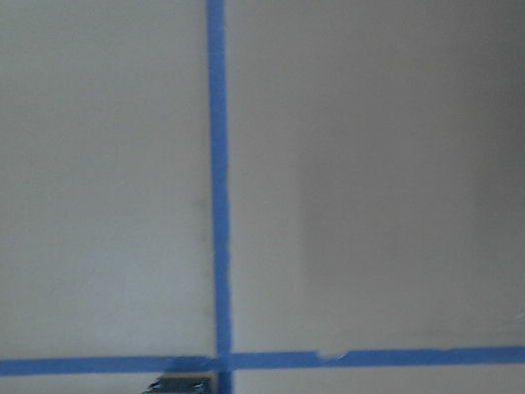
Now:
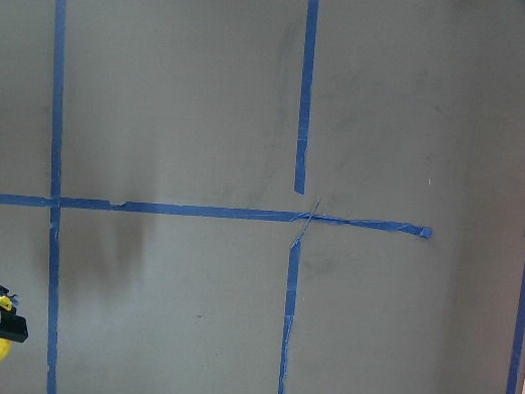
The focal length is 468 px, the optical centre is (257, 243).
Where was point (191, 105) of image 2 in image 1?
[455, 172]
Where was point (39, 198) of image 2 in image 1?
[197, 358]
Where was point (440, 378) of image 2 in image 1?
out of view
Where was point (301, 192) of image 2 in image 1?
out of view
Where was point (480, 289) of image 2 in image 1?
out of view
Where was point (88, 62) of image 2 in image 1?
[265, 121]
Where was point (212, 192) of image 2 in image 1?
[501, 321]
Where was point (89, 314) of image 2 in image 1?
out of view
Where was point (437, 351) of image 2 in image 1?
out of view
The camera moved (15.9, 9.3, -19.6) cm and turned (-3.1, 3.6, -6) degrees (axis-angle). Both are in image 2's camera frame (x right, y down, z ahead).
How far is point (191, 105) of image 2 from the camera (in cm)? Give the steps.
In image 1: (455, 172)
Lens distortion: small
With the camera's turn undone = (455, 172) rotated by (3.1, -3.6, 6) degrees = (430, 167)
Shift in x = 430 - 191 = 239 px
Pixels from centre = 430 - 257 = 173 px
Depth = (focal length * move right - pixels from centre * move ahead) / shift = (468 * 15.9 - 173 * (-19.6)) / 239 = (7441.2 - (-3390.8)) / 239 = 10832 / 239 = 45.3 cm
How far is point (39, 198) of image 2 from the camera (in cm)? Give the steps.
In image 1: (197, 358)
Lens distortion: small
With the camera's turn undone = (197, 358) rotated by (3.1, -3.6, 6) degrees = (157, 324)
Shift in y = 324 - 198 = 126 px
Pixels from centre = 324 - 243 = 81 px
Depth = (focal length * move down - pixels from centre * move ahead) / shift = (468 * 9.3 - 81 * (-19.6)) / 126 = (4352.4 - (-1587.6)) / 126 = 5940 / 126 = 47.1 cm
